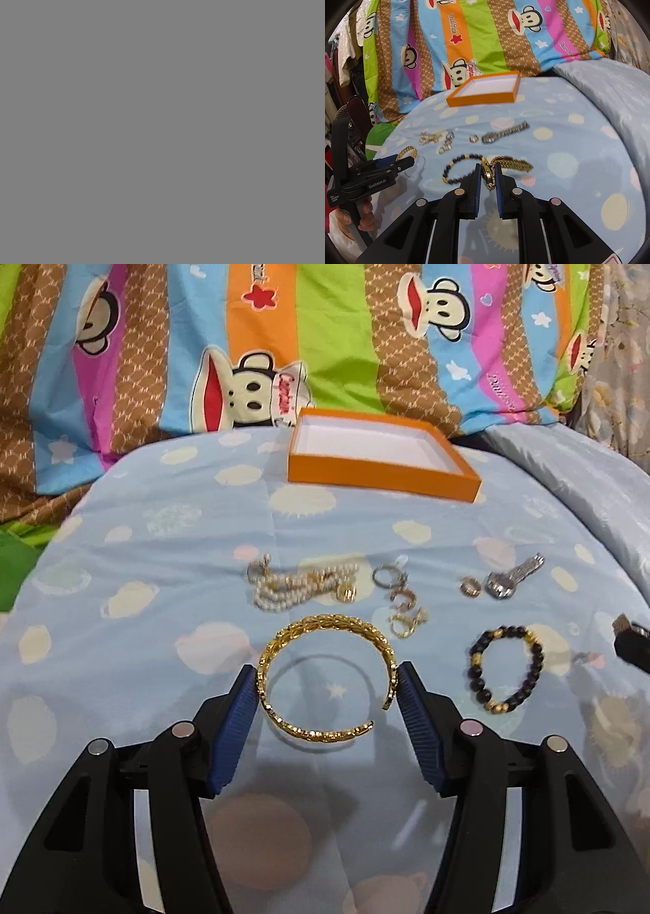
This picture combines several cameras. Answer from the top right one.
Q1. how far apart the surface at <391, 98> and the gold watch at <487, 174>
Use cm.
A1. ~76.9 centimetres

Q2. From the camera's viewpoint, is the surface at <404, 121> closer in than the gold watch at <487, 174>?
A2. No

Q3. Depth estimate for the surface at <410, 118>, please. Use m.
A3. 0.414 metres from the camera.

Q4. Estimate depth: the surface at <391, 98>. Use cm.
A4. The surface at <391, 98> sits about 55.7 centimetres away.

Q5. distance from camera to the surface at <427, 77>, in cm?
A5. About 61.0 centimetres.

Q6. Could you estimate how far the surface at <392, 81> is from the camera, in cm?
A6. The depth is 49.2 centimetres.

